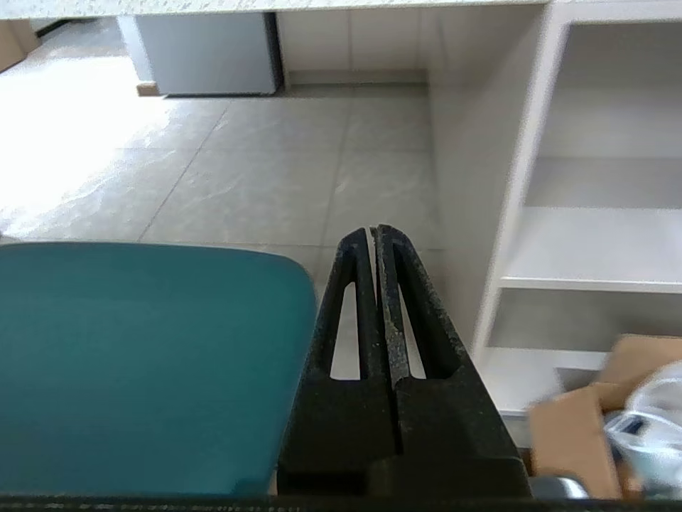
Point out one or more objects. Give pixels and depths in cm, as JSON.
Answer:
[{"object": "cardboard box", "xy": [592, 420], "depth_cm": 70.8}]

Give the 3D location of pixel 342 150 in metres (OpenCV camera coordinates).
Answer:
(0.004, -0.417, 1.821)

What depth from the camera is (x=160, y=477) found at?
30.4cm

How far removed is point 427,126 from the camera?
192.5 cm

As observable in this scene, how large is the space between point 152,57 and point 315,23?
2.618 feet

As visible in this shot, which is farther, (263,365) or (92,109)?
(92,109)

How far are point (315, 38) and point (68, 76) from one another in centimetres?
154.8

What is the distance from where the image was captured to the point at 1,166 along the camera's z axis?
1.88m

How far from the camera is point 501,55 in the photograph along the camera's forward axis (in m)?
0.56

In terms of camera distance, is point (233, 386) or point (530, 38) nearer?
point (233, 386)

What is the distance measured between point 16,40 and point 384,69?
239.9 centimetres

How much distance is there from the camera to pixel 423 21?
202.8 cm

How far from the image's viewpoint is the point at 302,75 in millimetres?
2252

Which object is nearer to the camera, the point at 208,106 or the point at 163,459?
the point at 163,459

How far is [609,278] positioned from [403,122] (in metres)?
1.48

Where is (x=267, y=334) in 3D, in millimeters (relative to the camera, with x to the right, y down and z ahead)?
(-63, 67, 393)

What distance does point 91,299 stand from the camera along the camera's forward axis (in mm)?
421

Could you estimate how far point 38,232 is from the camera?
4.965ft
